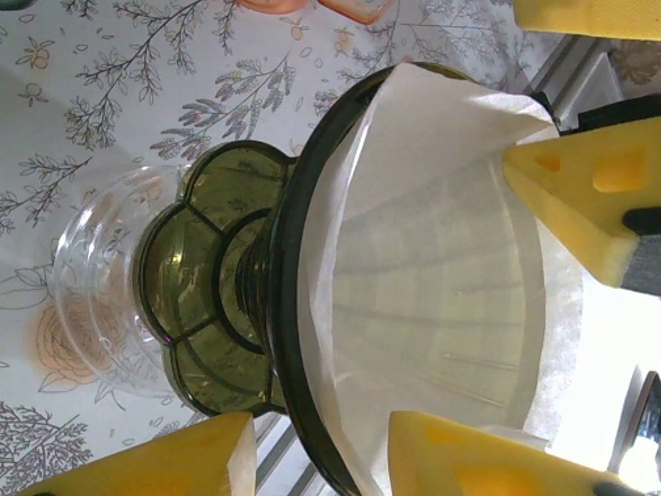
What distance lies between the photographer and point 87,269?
0.228 meters

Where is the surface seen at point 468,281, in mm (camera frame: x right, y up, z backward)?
(41, -10, -153)

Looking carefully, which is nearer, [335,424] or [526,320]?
[335,424]

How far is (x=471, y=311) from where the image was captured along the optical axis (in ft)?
0.506

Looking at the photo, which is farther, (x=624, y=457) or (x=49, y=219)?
(x=624, y=457)

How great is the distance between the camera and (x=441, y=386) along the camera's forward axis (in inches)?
5.81

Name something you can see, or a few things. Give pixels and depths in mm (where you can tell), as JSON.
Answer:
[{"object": "dark green dripper", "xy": [219, 288]}, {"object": "white paper coffee filter", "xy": [428, 273], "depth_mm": 151}]

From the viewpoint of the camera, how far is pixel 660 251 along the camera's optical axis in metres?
0.104

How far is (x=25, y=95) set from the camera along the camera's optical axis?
0.213 meters

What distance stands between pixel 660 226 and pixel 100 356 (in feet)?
0.725

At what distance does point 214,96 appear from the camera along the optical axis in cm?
27.4

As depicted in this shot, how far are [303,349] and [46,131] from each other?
191 mm

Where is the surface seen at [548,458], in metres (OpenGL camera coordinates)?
(0.030, -0.029, -0.071)

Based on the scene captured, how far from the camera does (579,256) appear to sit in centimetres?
12.5

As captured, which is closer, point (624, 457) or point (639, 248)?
point (639, 248)

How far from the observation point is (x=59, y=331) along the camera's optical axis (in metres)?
0.220

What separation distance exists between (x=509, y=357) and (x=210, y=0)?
0.237m

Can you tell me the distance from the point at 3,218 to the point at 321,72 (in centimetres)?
20.3
